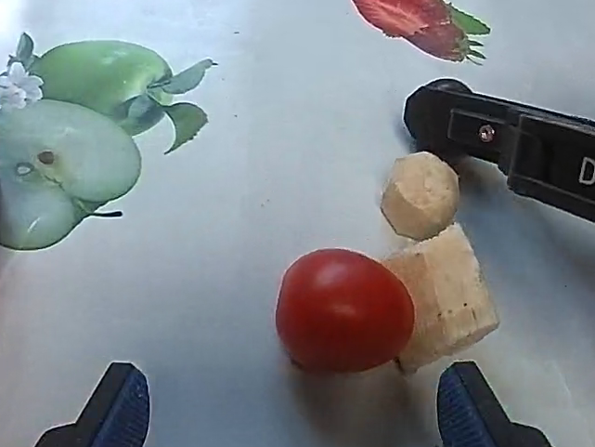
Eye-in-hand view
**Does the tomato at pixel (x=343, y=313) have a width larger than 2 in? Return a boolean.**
False

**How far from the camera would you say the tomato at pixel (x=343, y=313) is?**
0.135 m.

